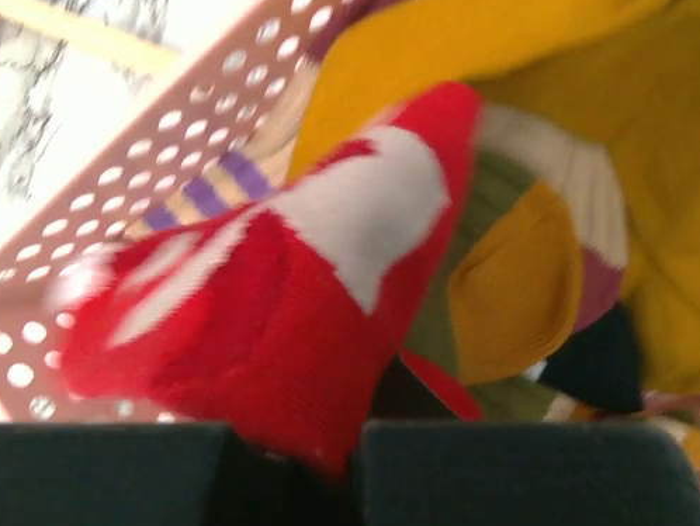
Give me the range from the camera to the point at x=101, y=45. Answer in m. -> 0.247
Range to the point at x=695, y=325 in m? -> 0.189
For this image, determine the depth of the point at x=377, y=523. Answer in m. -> 0.030
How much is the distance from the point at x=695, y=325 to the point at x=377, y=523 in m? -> 0.201
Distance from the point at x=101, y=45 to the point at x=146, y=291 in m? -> 0.196
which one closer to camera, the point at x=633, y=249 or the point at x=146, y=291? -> point at x=146, y=291
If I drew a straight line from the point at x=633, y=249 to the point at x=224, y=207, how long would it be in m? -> 0.162
